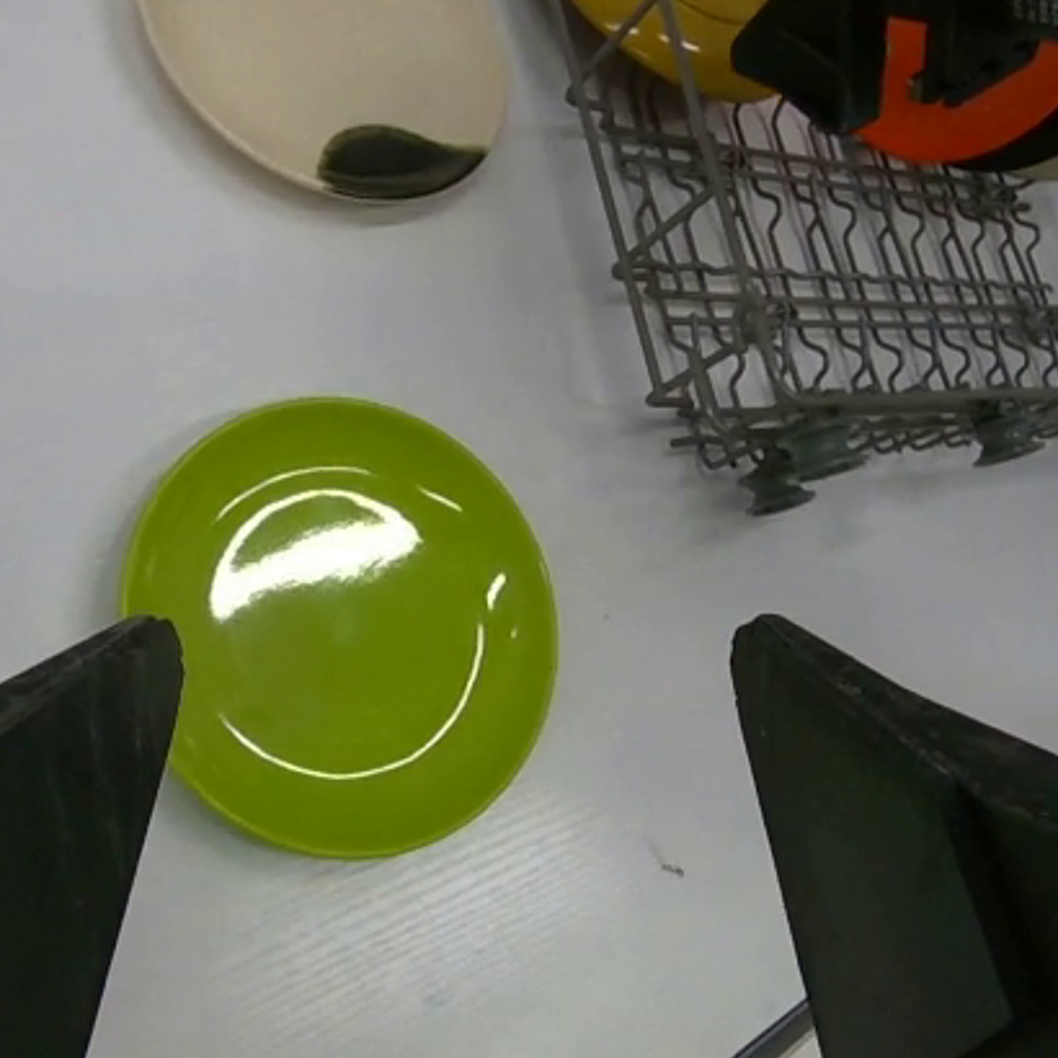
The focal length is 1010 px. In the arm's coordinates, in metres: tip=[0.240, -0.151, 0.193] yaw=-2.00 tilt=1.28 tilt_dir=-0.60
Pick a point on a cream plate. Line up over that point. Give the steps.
Cream plate: at (313, 24)
Where the gripper would land: (190, 752)
Error right in the picture ≈ 0.022 m
Error up in the picture ≈ 0.284 m
Picture right, in the arm's axes = (cos(yaw), sin(yaw)) = (cos(-2.00), sin(-2.00)) = (-0.416, -0.909)
Picture up, in the arm's axes = (-sin(yaw), cos(yaw)) = (0.909, -0.416)
Move = error right × picture right + error up × picture up = 0.022 × (-0.416, -0.909) + 0.284 × (0.909, -0.416) = (0.249, -0.138) m
Target = tip + move = (0.240, -0.151) + (0.249, -0.138) = (0.489, -0.289) m
Distance to move = √(0.249² + (-0.138)²) = 0.285 m
Lined up already (within 0.02 m)? 0.285 ≥ 0.02, so no
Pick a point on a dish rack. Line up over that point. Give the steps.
Dish rack: at (845, 305)
Where the gripper would land: (190, 752)
Error right in the picture ≈ 0.309 m
Error up in the picture ≈ 0.239 m
Picture right, in the arm's axes = (cos(yaw), sin(yaw)) = (cos(-2.00), sin(-2.00)) = (-0.416, -0.909)
Picture up, in the arm's axes = (-sin(yaw), cos(yaw)) = (0.909, -0.416)
Move = error right × picture right + error up × picture up = 0.309 × (-0.416, -0.909) + 0.239 × (0.909, -0.416) = (0.089, -0.380) m
Target = tip + move = (0.240, -0.151) + (0.089, -0.380) = (0.329, -0.531) m
Distance to move = √(0.089² + (-0.380)²) = 0.390 m
Lined up already (within 0.02 m)? 0.390 ≥ 0.02, so no
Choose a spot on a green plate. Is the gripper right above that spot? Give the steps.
Green plate: at (347, 576)
Where the gripper would land: (190, 752)
Error right in the picture ≈ 0.048 m
Error up in the picture ≈ 0.061 m
Picture right, in the arm's axes = (cos(yaw), sin(yaw)) = (cos(-2.00), sin(-2.00)) = (-0.416, -0.909)
Picture up, in the arm's axes = (-sin(yaw), cos(yaw)) = (0.909, -0.416)
Move = error right × picture right + error up × picture up = 0.048 × (-0.416, -0.909) + 0.061 × (0.909, -0.416) = (0.035, -0.069) m
Target = tip + move = (0.240, -0.151) + (0.035, -0.069) = (0.275, -0.220) m
Distance to move = √(0.035² + (-0.069)²) = 0.077 m
Lined up (within 0.02 m)? 0.077 ≥ 0.02, so no
